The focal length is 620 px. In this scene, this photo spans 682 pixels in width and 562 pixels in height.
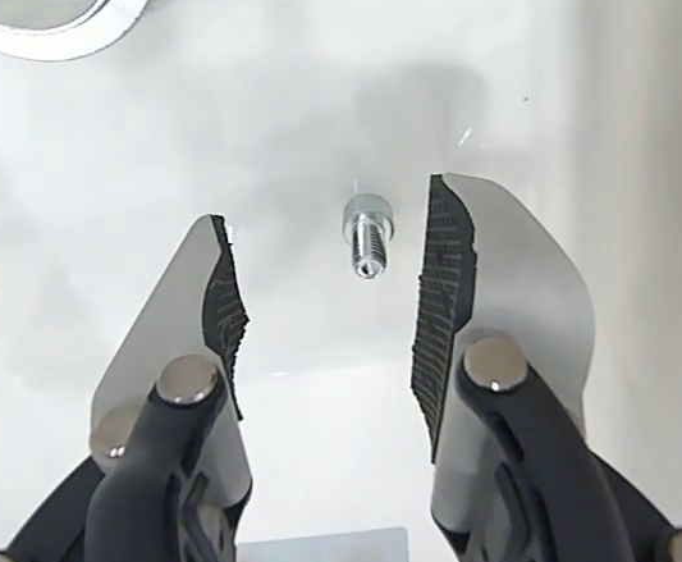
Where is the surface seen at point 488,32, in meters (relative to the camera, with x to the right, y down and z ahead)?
(0.029, -0.051, 0.121)

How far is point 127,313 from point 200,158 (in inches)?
2.25

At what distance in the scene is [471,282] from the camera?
0.098 meters

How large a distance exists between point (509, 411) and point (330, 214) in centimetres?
8.4

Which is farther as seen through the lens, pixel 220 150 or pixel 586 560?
pixel 220 150

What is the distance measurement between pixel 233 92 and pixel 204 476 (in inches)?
3.29

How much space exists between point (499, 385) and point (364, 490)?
0.548 feet

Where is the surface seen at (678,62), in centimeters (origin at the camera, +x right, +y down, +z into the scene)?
(6.3, -4.1, 10.8)

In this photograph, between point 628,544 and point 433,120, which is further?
point 433,120

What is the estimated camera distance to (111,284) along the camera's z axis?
171mm

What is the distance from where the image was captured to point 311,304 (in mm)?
174

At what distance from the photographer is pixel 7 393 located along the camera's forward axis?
0.203 meters

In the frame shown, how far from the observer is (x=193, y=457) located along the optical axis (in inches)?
3.16

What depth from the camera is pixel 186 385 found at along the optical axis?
3.46 inches

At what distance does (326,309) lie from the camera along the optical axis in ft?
0.573

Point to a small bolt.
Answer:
[366, 233]

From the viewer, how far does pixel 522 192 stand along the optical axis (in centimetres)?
14.6

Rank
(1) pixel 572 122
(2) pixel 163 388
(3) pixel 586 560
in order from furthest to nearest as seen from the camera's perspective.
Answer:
(1) pixel 572 122, (2) pixel 163 388, (3) pixel 586 560
